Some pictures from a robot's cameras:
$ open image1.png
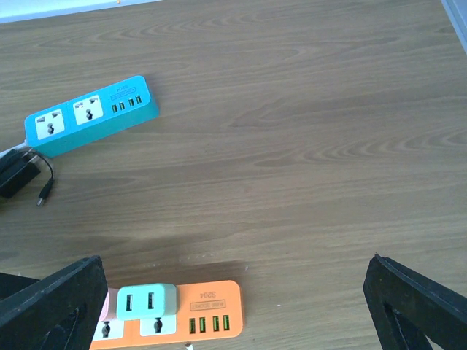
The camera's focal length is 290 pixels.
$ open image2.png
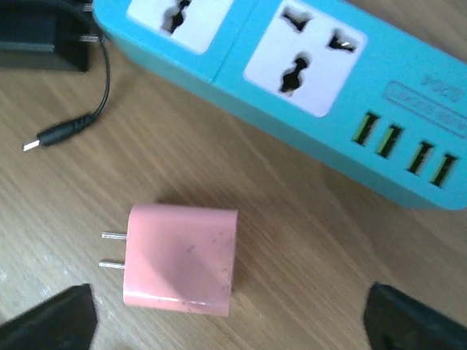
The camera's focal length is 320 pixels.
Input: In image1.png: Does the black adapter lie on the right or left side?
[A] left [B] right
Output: A
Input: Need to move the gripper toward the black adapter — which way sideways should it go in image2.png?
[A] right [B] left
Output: B
